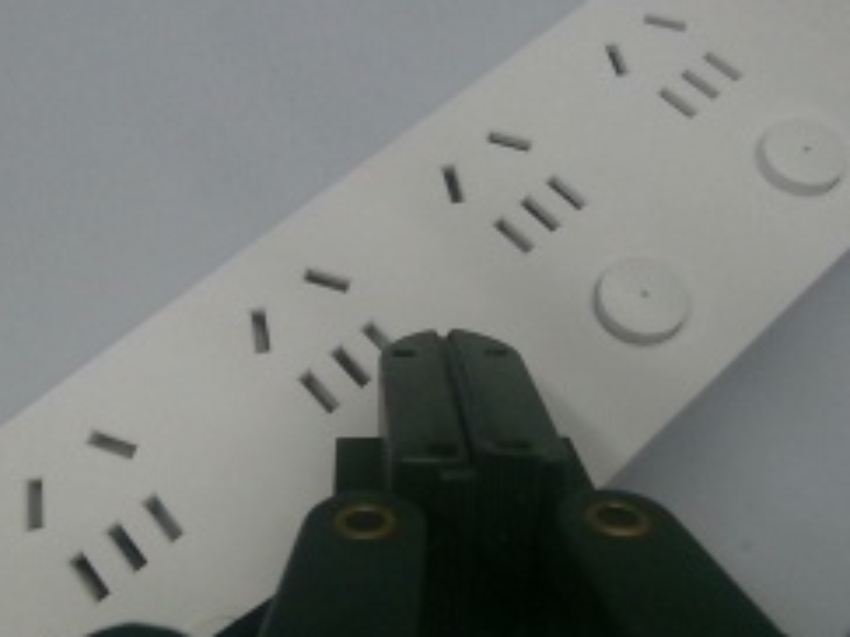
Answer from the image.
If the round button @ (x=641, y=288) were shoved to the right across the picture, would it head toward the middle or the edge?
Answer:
the edge
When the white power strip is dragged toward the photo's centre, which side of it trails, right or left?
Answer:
right
